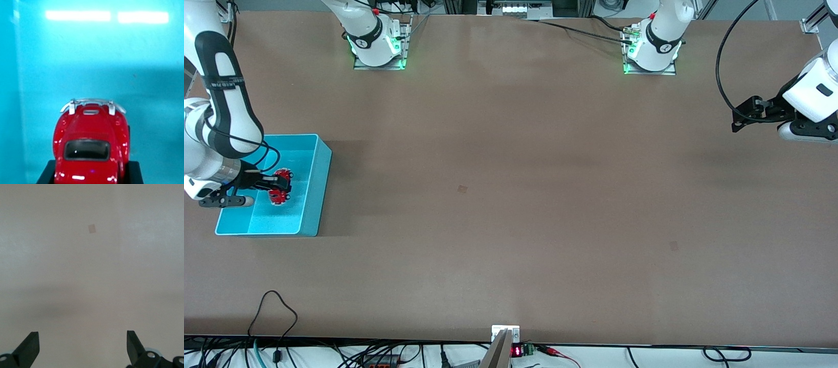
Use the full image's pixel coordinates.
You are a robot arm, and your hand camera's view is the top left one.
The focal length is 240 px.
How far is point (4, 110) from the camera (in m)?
0.205
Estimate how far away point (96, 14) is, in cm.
21.0
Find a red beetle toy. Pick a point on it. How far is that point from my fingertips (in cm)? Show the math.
Where the fingertips would meet: pixel (95, 175), depth ~ 16.4 cm
Red beetle toy: pixel (89, 173), depth ~ 11.6 cm
Forward = object depth - fingertip depth = 11.6 - 16.4 = -4.8 cm
Right of the fingertips ~ 0.1 cm
Down from the fingertips ~ -1.8 cm
Total distance = sqrt(forward**2 + right**2 + down**2) = sqrt((-4.8)**2 + 0.1**2 + (-1.8)**2) = 5.1 cm
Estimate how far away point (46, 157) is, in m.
0.236
